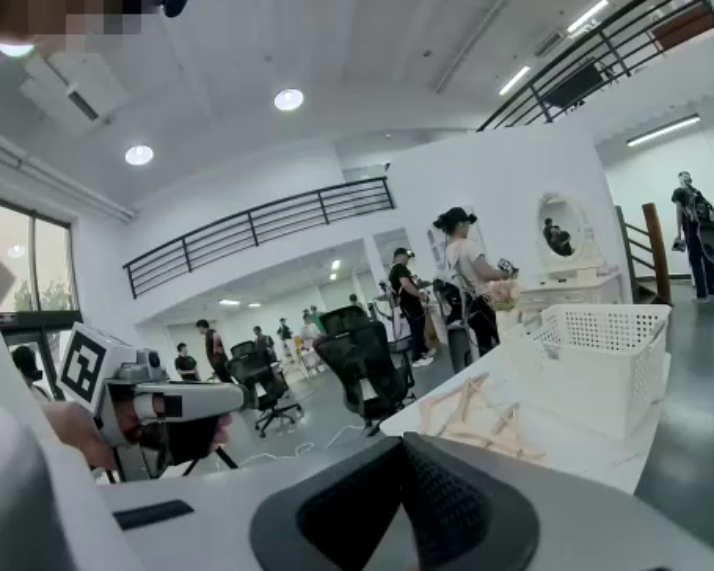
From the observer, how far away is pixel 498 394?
1.983 feet

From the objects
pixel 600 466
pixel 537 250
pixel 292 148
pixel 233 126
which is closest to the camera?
pixel 600 466

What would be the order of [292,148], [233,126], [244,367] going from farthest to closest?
[292,148]
[233,126]
[244,367]

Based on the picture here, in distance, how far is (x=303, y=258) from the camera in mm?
4974

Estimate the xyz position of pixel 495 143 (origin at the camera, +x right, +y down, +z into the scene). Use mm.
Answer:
(1450, -1648, 2213)

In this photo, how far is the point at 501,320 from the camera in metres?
0.79

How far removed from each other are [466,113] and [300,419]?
294.87 inches

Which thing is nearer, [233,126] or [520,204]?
[520,204]

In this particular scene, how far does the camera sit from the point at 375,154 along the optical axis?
5.52 metres

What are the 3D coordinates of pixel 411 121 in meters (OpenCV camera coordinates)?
(1.145, -3.943, 5.098)

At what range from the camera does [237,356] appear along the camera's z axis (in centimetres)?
253.1

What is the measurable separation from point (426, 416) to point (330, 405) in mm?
2468

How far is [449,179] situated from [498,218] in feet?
3.48

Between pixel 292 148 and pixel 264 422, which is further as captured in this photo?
pixel 292 148

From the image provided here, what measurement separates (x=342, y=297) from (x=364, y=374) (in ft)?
13.23

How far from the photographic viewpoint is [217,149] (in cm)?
458.5

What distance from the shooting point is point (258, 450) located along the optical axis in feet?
7.13

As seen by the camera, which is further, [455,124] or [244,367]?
[455,124]

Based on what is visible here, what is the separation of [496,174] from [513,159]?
0.30m

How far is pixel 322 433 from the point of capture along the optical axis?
2.16 m

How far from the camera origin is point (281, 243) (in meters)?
4.85

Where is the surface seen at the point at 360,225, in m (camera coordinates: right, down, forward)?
(0.049, -1.284, 5.076)

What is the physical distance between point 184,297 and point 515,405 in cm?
559.5
